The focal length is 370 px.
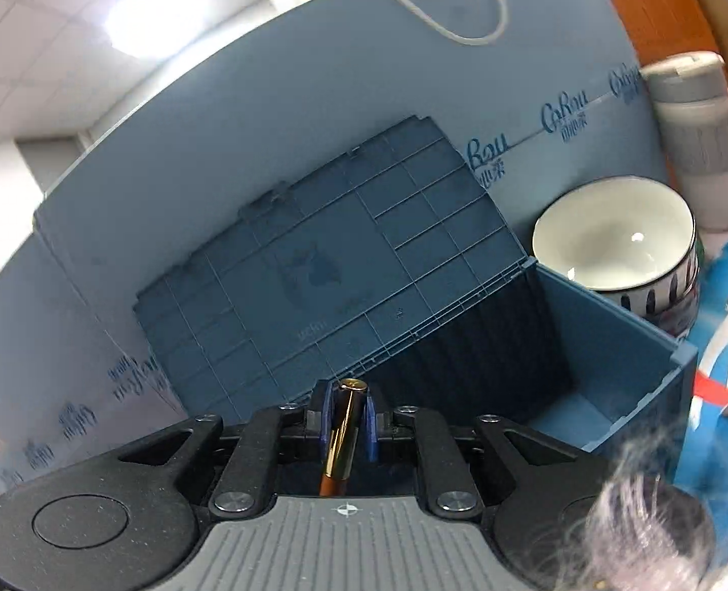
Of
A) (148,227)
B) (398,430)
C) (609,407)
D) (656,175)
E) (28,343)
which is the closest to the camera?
(398,430)

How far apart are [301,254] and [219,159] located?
0.226ft

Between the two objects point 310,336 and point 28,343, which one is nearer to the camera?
point 310,336

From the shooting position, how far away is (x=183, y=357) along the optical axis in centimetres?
18.8

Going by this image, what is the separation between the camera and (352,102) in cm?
18.6

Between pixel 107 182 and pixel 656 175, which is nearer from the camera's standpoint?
pixel 107 182

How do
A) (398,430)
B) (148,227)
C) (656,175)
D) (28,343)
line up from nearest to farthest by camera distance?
(398,430) → (148,227) → (28,343) → (656,175)

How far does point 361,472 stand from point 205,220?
166 millimetres

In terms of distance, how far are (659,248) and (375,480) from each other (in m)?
0.20

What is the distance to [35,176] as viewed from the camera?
85.53 inches

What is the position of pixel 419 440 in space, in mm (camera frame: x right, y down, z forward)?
(12, 32, 78)

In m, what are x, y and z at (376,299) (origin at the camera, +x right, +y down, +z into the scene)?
(0.006, 0.002, 0.185)

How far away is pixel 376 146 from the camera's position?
0.615 feet

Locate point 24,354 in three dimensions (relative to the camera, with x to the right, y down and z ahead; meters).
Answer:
(-0.272, 0.047, 0.209)

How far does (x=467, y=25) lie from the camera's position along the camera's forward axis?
18.2cm

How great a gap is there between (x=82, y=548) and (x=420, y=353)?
0.539ft

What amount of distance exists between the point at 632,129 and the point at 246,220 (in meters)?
0.29

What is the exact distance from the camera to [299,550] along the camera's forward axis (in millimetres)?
46

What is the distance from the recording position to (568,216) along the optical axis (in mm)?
213

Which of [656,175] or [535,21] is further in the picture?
[656,175]

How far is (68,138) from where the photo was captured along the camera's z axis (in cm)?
280.0

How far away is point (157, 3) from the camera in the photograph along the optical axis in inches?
73.26

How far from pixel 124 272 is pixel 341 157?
5.57 inches
